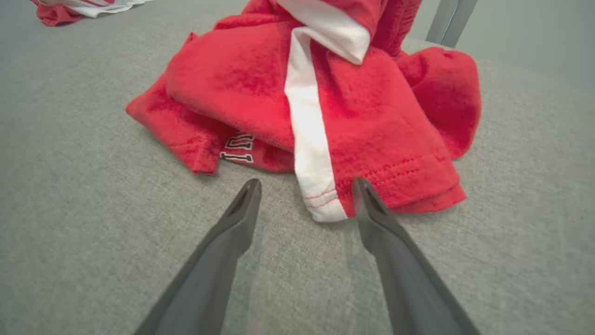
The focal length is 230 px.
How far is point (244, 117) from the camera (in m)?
0.112
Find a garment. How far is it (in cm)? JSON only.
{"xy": [261, 83], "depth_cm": 12.4}
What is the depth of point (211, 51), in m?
0.118
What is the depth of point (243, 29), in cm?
13.2
